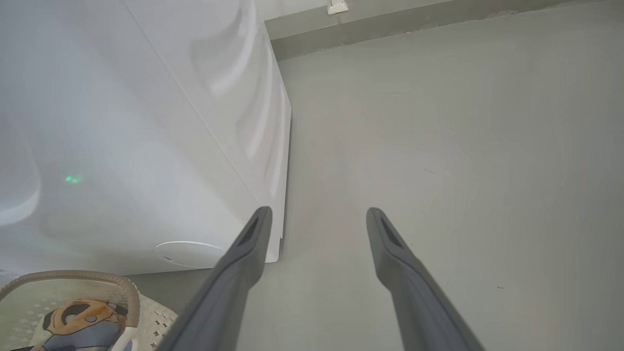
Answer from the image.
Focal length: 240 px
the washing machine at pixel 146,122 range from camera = 16.8 cm
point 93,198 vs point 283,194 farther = Point 283,194
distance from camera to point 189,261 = 37.3 cm
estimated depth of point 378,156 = 51.2 cm
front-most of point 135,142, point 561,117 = Point 135,142
